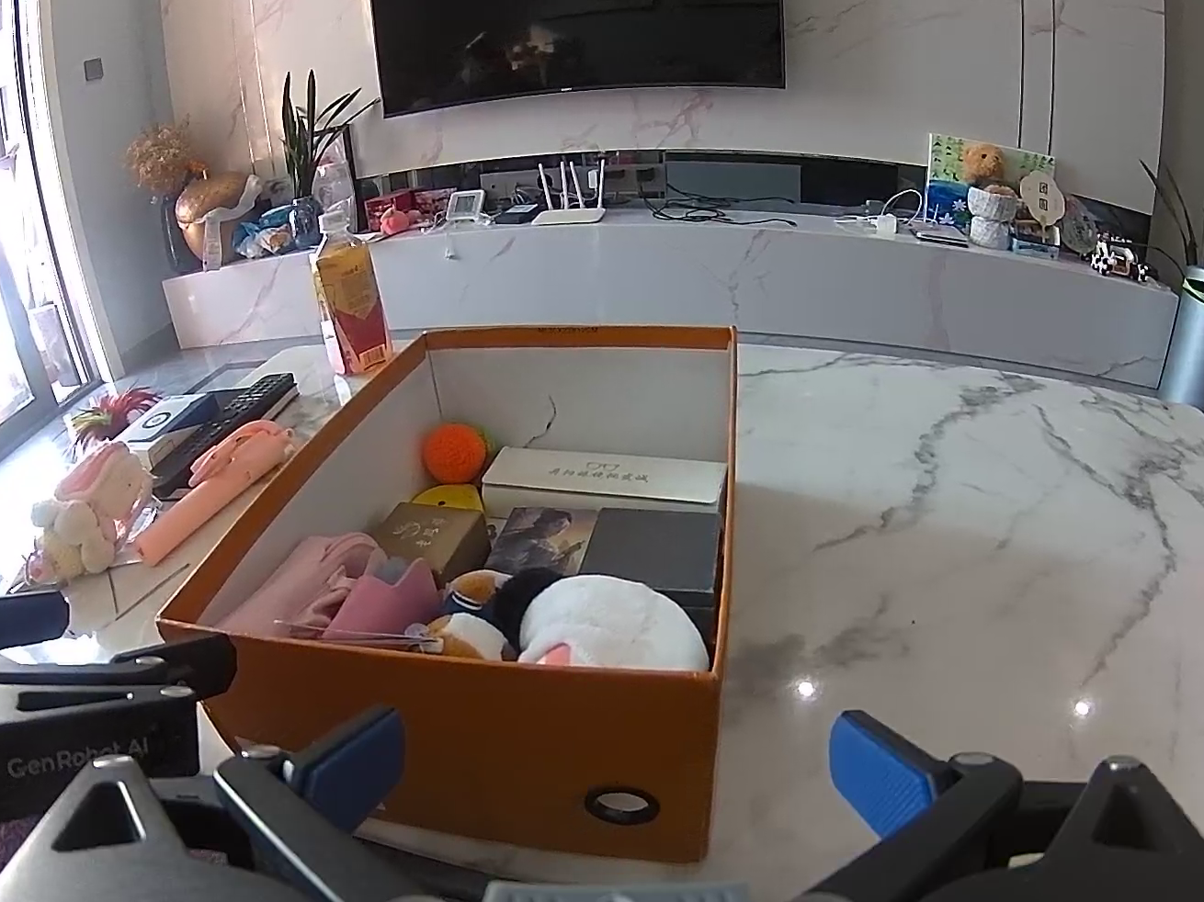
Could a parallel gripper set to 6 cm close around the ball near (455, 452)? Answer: Yes.
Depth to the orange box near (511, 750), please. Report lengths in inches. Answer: Looks like 9 in.
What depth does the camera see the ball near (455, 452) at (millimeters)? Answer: It's about 458 mm away.
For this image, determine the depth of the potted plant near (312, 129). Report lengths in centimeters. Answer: 179 cm or so.
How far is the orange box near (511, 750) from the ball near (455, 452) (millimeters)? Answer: I'd say 281 mm.
